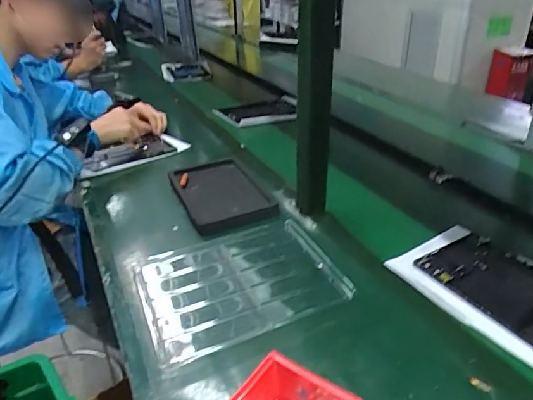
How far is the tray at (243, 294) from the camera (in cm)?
64.7
